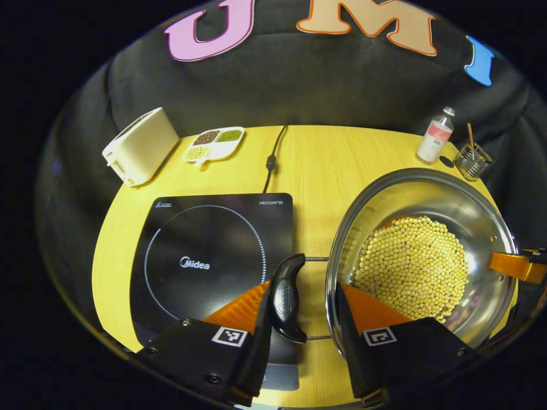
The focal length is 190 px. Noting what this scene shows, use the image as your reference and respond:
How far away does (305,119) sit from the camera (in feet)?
1.510

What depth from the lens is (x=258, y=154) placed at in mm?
407

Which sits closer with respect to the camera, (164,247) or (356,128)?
(164,247)

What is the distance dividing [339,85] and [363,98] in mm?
79

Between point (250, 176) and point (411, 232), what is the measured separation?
301mm

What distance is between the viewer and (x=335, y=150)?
0.390 meters

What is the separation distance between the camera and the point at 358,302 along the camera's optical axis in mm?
94

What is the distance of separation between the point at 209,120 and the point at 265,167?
29.9 centimetres

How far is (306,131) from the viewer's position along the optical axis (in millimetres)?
453

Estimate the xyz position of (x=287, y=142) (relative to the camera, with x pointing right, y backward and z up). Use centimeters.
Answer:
(3.0, -42.6, 17.7)

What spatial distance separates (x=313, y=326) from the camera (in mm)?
177

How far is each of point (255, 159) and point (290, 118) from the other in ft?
0.633

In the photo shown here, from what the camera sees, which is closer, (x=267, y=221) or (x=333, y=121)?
(x=267, y=221)

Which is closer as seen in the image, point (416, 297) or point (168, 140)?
point (416, 297)

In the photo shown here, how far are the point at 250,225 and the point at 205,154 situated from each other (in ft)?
0.943

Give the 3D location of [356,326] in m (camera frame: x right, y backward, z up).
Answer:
(0.040, -0.069, -0.074)

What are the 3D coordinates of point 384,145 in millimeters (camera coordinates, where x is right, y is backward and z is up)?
(282, -389, 183)

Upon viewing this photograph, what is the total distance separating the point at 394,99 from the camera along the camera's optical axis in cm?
33.8

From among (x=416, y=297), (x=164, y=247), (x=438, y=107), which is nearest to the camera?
(x=416, y=297)

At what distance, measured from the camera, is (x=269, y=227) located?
226mm

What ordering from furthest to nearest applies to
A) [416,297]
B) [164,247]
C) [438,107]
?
1. [438,107]
2. [164,247]
3. [416,297]

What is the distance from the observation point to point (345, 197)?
0.305 metres

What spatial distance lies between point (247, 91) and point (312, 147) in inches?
10.07
